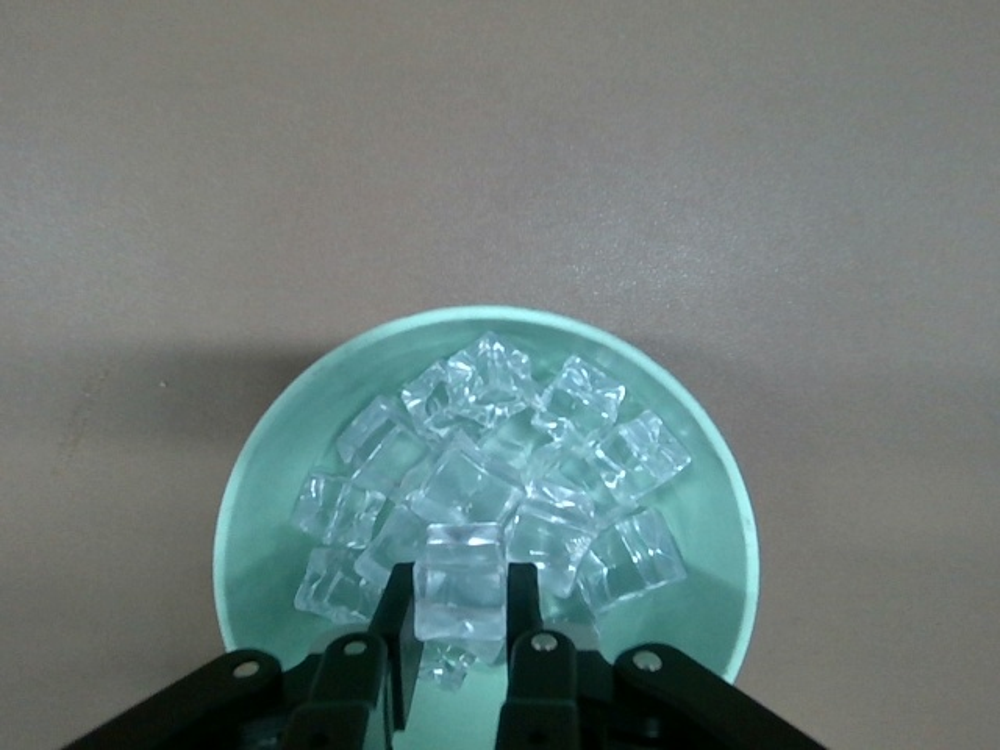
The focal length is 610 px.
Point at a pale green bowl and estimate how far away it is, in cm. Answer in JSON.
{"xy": [703, 616], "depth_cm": 15.7}
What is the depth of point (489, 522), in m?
0.17
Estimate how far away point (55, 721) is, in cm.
20.7
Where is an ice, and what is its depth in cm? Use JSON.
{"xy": [460, 571], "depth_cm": 14.4}
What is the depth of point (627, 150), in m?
0.19
